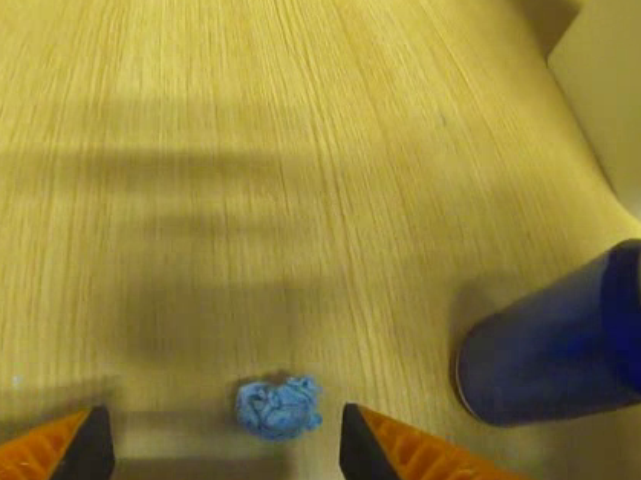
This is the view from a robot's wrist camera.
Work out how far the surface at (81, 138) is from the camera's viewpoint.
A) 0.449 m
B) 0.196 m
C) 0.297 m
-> B)
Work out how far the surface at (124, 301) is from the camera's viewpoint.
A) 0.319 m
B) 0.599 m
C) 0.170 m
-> C)
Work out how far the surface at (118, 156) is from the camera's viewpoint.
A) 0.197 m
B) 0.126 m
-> A)
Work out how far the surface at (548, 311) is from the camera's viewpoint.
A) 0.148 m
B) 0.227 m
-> A)
